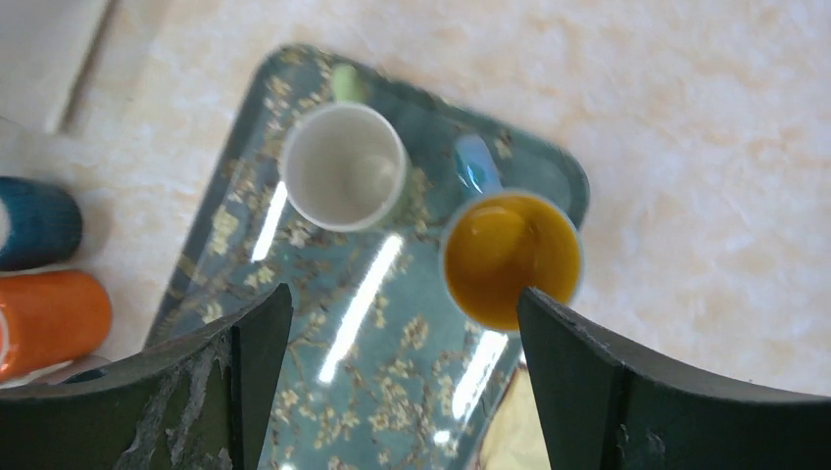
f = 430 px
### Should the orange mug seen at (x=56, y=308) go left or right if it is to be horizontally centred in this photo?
right

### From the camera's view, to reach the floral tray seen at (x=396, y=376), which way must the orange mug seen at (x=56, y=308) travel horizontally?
right

